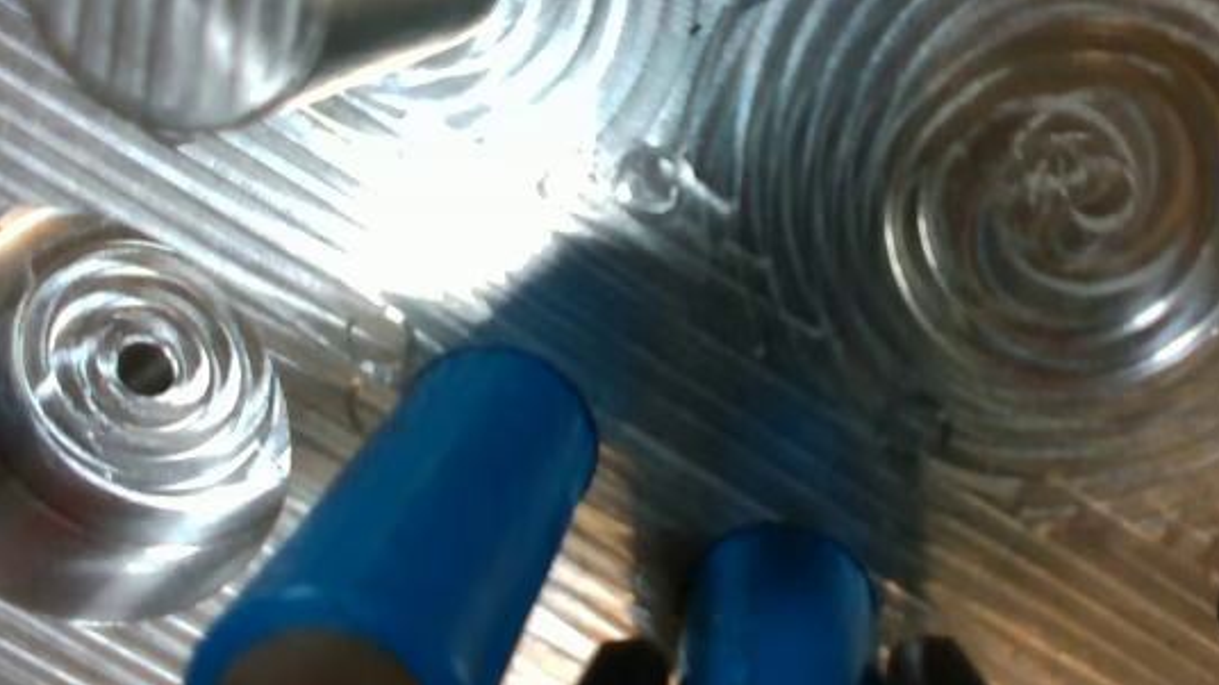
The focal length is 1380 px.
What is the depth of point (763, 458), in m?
0.123
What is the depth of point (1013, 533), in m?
0.124
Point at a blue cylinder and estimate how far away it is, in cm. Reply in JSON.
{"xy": [346, 681], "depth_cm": 8.3}
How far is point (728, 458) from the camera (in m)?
0.123
